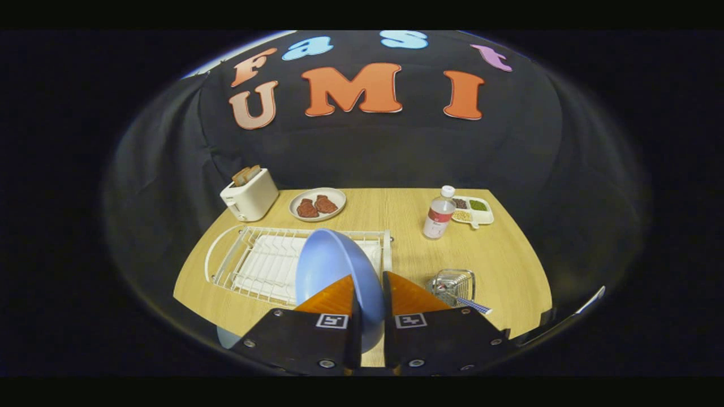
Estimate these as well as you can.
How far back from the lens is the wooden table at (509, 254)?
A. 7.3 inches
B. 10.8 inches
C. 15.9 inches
C
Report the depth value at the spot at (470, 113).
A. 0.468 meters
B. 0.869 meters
A
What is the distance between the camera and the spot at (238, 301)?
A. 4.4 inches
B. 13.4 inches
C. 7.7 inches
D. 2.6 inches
B
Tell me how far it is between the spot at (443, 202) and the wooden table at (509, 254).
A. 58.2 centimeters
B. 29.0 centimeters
B
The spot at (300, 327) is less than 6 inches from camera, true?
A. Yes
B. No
A
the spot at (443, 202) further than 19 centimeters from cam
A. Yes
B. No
A
